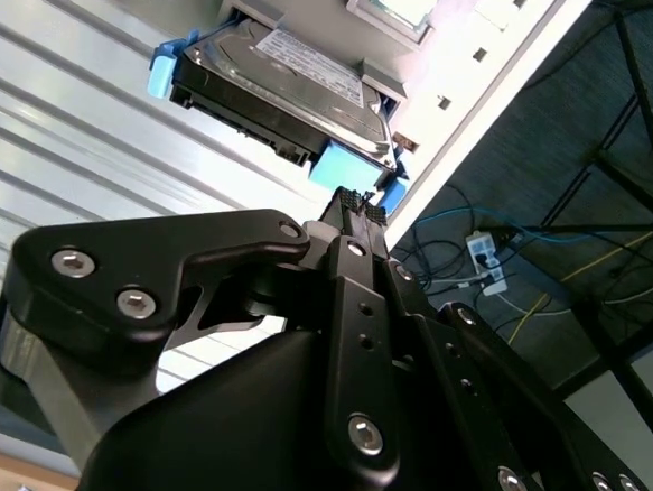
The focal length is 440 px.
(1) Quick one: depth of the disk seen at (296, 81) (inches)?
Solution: The depth is 8.1 in.
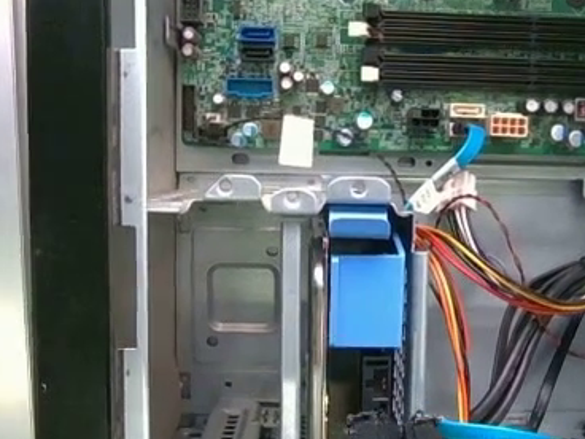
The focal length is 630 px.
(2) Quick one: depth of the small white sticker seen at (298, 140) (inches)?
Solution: The depth is 10.3 in.
